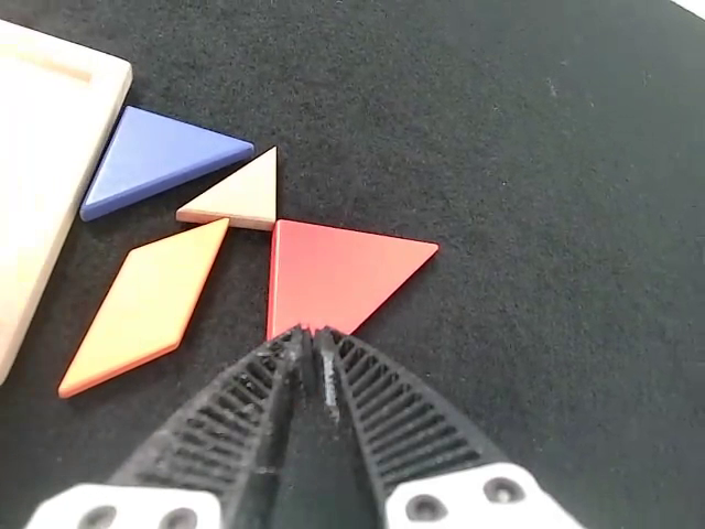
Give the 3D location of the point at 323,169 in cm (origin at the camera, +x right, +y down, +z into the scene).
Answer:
(-0.9, -3.5, 20.3)

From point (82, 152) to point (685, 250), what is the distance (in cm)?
27.9

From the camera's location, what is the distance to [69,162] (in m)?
0.17

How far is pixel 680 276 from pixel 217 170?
0.23 metres

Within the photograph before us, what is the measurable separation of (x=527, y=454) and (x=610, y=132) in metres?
0.18

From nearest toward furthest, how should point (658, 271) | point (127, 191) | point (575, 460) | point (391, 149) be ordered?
1. point (127, 191)
2. point (575, 460)
3. point (391, 149)
4. point (658, 271)

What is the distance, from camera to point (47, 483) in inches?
5.31

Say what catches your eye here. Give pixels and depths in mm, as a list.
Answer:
- large blue triangle (155, 160): 175 mm

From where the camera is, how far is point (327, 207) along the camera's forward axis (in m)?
0.20

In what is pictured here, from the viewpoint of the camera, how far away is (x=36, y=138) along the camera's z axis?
0.17 metres

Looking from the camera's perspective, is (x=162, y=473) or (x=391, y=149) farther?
(x=391, y=149)

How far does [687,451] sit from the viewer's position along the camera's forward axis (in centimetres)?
20.9

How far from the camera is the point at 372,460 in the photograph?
8.6 cm

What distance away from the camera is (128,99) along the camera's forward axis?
0.19m

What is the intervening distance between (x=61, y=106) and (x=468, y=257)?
16.3cm

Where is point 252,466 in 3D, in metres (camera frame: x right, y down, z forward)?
(-0.016, 0.037, 0.087)

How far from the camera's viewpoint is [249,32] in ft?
0.71

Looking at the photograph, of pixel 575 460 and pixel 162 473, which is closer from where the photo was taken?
pixel 162 473
